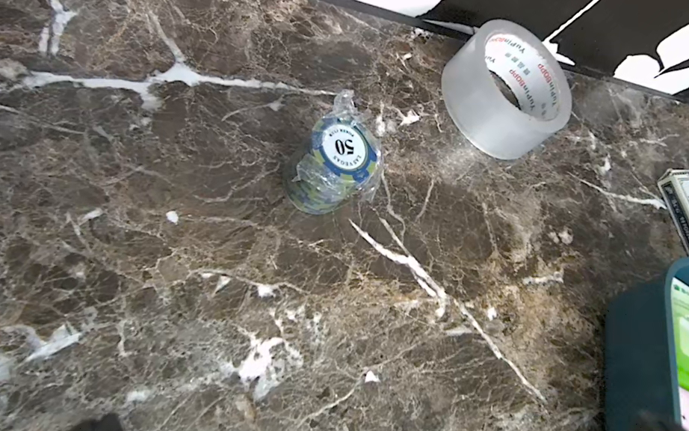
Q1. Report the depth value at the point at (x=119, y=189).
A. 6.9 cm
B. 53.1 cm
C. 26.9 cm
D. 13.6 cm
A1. C

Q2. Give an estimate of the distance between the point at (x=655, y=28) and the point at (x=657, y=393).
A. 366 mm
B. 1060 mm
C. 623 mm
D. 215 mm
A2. A

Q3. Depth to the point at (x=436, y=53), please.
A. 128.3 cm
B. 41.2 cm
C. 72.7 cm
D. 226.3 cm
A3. B

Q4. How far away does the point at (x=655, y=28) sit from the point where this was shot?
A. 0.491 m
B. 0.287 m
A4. A

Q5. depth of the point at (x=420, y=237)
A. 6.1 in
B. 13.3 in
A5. B

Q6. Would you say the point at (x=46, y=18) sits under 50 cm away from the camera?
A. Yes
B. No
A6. A

